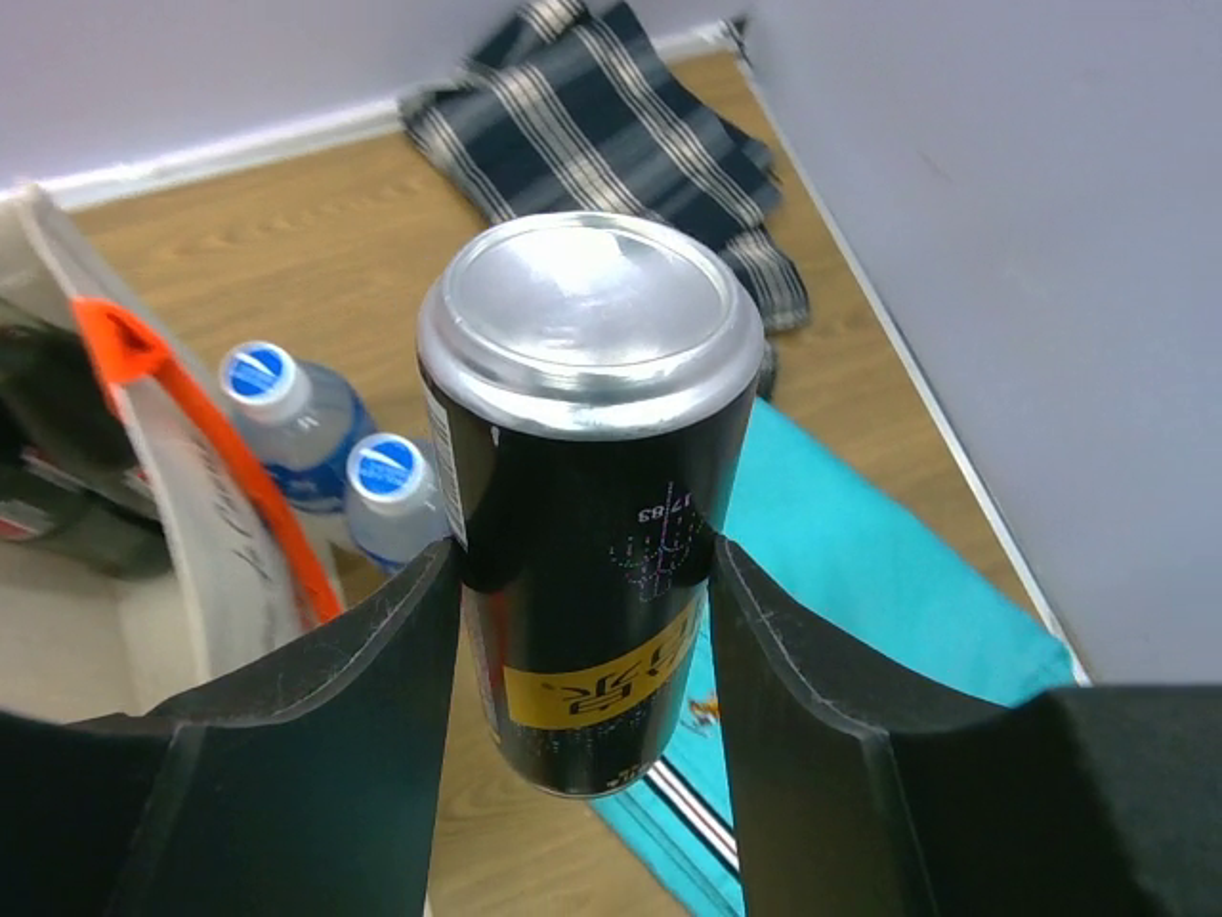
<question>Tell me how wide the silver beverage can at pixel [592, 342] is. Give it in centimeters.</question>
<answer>~5.0 centimeters</answer>
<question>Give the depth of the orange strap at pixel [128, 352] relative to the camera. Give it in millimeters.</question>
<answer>~268 millimeters</answer>
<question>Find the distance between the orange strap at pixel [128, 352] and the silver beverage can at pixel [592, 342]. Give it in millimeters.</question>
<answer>~236 millimeters</answer>
